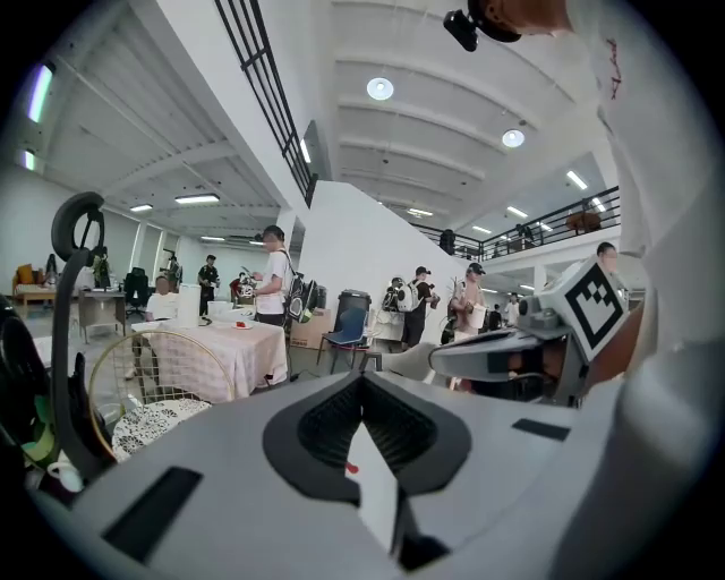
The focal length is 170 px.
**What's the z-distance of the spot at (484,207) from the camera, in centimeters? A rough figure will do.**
Around 549 centimeters.

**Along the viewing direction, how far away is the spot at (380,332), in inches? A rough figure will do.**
Around 132 inches.

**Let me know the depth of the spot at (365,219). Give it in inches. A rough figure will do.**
Around 149 inches.

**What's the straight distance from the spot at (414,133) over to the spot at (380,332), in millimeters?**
Around 5935 millimeters.

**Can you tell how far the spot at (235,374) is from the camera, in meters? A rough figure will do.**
Around 0.66 meters.

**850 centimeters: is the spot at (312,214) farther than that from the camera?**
No.

